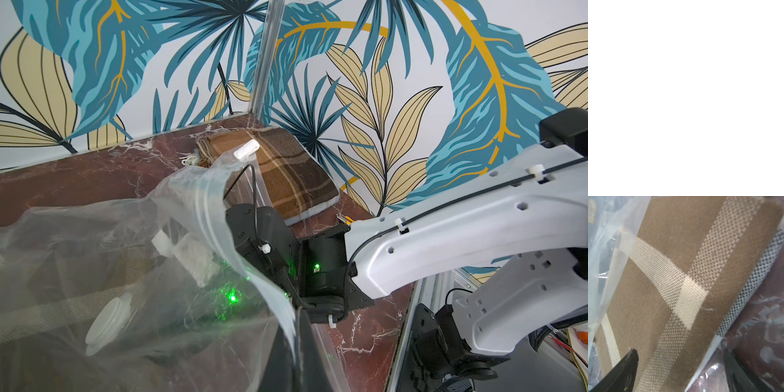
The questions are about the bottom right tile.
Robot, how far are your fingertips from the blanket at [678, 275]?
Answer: 63 millimeters
